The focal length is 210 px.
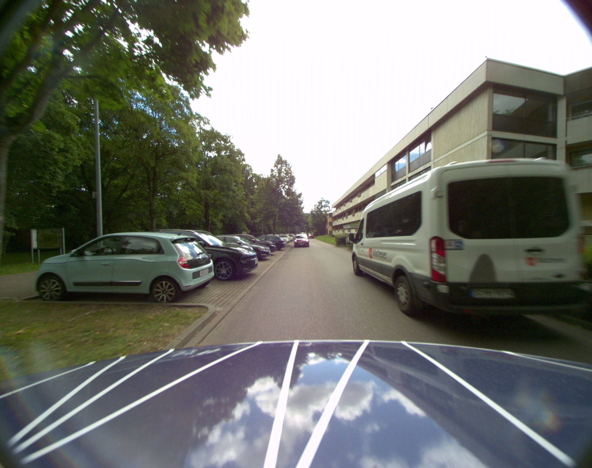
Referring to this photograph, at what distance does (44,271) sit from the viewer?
14.5ft

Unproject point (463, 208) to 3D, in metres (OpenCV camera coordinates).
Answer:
(1.83, -0.30, 2.29)

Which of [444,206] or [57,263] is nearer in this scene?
[444,206]

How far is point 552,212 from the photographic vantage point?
2.07 metres

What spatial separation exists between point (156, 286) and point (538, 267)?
19.7 feet

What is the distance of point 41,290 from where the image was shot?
173 inches

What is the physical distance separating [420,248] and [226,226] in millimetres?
51889

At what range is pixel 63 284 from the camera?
14.5 ft

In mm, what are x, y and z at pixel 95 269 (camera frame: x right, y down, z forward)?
(-4293, 711, 4414)

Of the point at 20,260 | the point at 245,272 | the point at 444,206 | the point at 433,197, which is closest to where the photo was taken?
the point at 444,206

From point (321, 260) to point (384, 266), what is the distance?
868cm

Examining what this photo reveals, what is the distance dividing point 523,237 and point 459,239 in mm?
512

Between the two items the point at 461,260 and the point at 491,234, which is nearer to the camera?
the point at 491,234

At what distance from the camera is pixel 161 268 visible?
4375 millimetres

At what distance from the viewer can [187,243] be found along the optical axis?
5259mm

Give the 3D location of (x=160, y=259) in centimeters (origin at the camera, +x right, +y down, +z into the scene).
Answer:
(-295, 49, 448)

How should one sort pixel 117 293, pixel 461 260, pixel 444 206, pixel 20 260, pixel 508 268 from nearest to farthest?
pixel 508 268, pixel 461 260, pixel 444 206, pixel 117 293, pixel 20 260

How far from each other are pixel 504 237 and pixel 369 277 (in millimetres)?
4002

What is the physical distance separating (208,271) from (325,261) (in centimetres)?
847

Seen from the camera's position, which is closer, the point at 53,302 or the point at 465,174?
the point at 465,174

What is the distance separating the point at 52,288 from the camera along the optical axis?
14.4 feet

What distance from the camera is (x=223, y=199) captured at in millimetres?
22220

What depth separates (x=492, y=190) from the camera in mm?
2070
